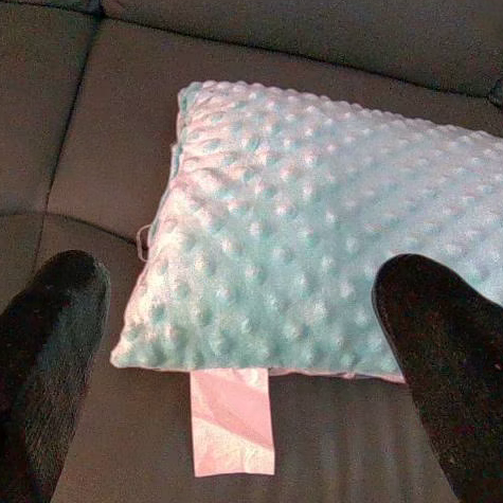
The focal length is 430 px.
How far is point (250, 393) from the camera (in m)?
0.244
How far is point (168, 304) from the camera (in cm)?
23.9
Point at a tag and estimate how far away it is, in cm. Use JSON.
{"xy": [233, 425], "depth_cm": 24.0}
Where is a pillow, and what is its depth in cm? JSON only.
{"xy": [329, 238], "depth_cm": 24.8}
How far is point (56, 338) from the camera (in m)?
0.070
